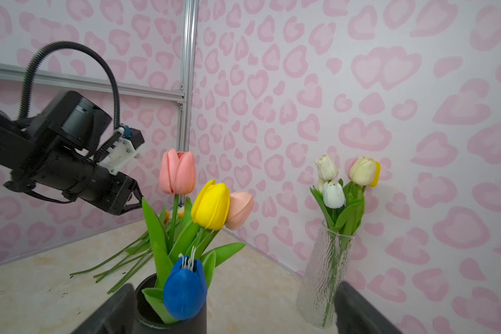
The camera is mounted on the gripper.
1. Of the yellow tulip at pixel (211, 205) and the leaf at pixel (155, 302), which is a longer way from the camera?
yellow tulip
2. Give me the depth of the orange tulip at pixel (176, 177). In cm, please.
21.4
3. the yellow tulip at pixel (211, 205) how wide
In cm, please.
3.3
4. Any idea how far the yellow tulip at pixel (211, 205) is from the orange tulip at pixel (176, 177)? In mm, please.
44
